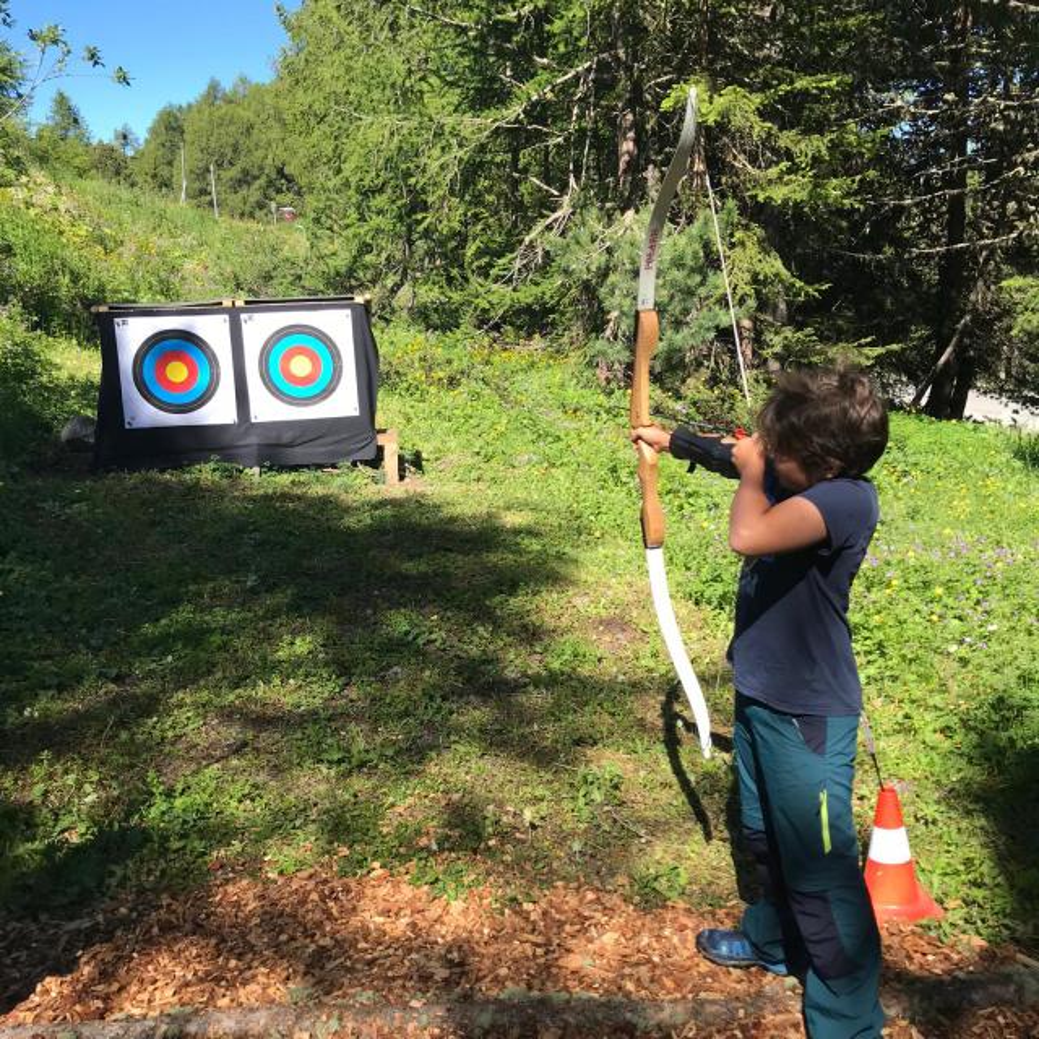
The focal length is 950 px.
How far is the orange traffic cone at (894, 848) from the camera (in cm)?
273.2
